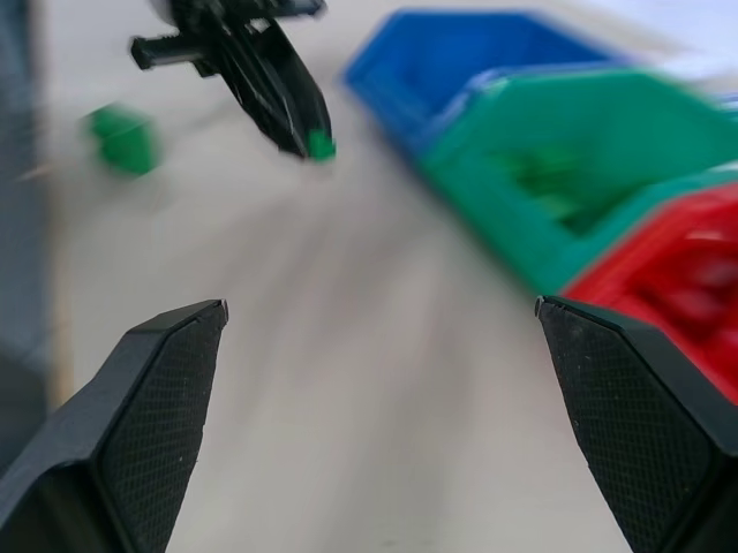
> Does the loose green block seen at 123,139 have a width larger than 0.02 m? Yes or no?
Yes
